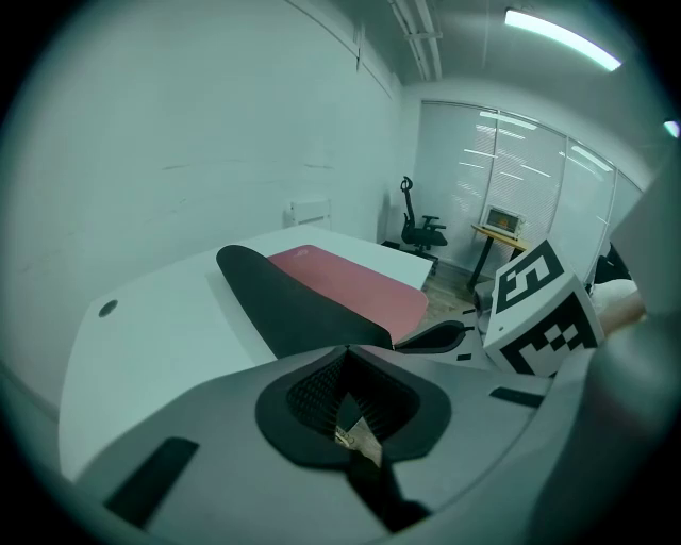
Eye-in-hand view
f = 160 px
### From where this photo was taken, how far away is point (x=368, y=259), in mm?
454

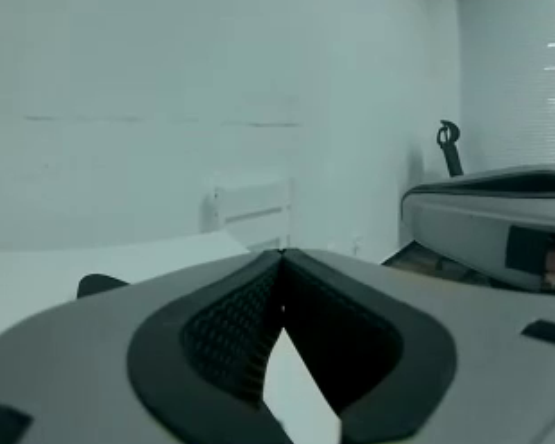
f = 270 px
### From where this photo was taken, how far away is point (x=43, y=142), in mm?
568

